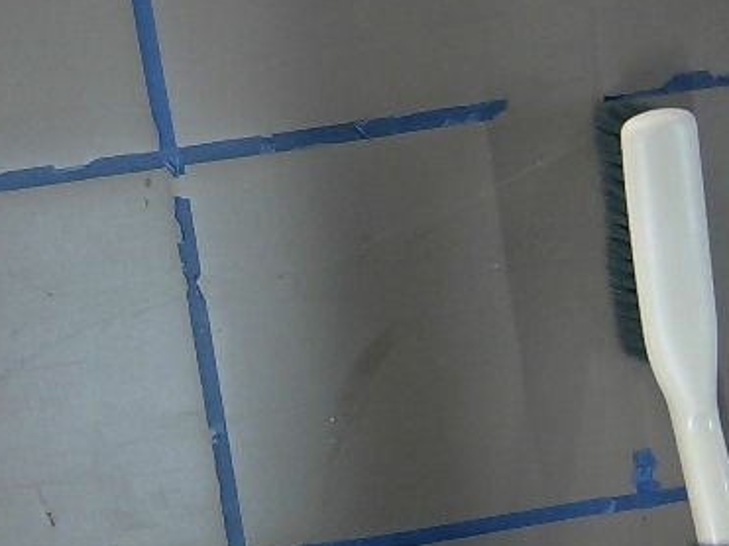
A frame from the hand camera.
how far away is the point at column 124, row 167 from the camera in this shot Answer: ~48.5 cm
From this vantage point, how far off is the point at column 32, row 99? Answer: ~47.4 cm
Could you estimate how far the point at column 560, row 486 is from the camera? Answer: ~54.0 cm
